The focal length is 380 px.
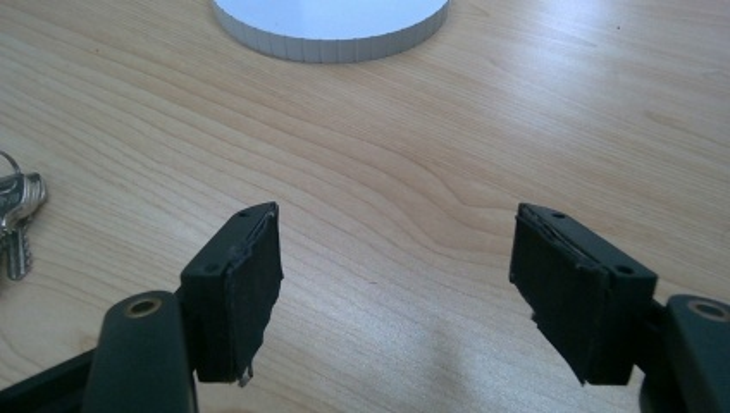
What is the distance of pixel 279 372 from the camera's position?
13.0cm

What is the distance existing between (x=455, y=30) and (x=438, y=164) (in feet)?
0.388

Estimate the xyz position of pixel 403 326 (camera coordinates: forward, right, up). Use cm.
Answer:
(14.1, 1.5, -4.5)

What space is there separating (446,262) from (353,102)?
4.06 inches

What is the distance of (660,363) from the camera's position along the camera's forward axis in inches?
2.48

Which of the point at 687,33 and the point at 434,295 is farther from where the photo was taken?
the point at 687,33

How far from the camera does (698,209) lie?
174 mm

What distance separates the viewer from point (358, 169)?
7.09 inches

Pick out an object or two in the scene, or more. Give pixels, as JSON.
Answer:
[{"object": "keys", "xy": [16, 217]}]

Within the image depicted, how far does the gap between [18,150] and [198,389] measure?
153mm

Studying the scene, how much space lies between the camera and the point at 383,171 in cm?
18.0

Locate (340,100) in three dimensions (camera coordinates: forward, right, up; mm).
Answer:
(206, -13, 58)

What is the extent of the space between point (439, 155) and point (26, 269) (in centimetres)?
18.3

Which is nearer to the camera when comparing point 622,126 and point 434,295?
point 434,295

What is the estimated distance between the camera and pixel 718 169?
0.616ft

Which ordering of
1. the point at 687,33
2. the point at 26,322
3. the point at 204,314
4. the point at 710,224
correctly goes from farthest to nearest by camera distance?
the point at 687,33 → the point at 710,224 → the point at 26,322 → the point at 204,314

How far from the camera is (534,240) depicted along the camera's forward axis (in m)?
0.087

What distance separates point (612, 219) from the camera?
16.9cm
